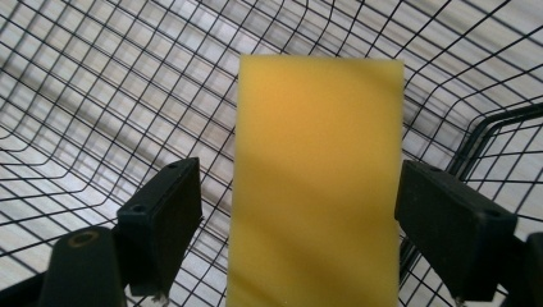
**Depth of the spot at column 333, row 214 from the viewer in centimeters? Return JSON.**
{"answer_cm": 11.1}

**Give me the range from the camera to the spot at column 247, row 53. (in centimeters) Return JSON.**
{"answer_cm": 15.0}

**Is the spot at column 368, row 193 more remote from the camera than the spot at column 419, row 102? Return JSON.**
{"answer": false}

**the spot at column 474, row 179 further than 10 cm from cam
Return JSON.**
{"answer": true}

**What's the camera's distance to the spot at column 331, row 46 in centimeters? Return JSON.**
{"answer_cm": 14.8}

